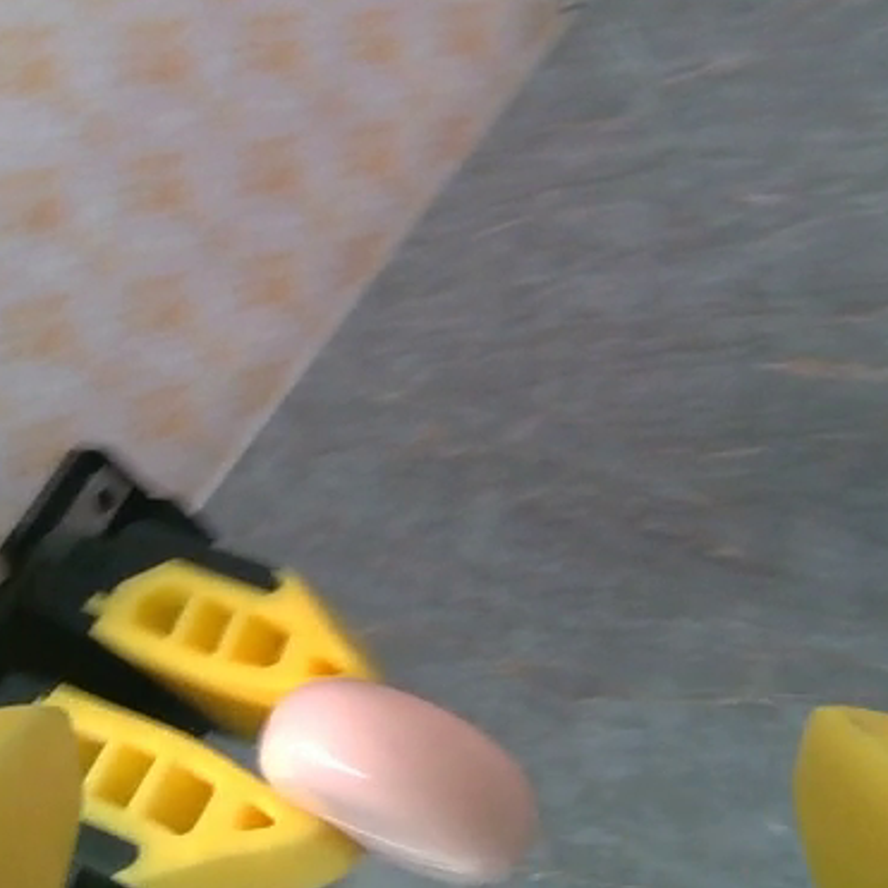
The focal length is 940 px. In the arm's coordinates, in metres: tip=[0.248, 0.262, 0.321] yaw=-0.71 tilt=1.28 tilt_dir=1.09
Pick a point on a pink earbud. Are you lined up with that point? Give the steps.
Pink earbud: at (379, 762)
Going straight down, the gripper lands: below the picture
Error right in the picture ≈ -0.041 m
Error up in the picture ≈ 0.022 m
Picture right, in the arm's axes = (cos(yaw), sin(yaw)) = (cos(-0.71), sin(-0.71)) = (0.758, -0.652)
Picture up, in the arm's axes = (-sin(yaw), cos(yaw)) = (0.652, 0.758)
Move = error right · picture right + error up · picture up = -0.041 · (0.758, -0.652) + 0.022 · (0.652, 0.758) = (-0.017, 0.043) m
Goal = tip + move = (0.248, 0.262) + (-0.017, 0.043) = (0.231, 0.305) m
Distance to move = √((-0.017)² + 0.043²) = 0.046 m
Lined up (within 0.02 m)? 0.046 ≥ 0.02, so no
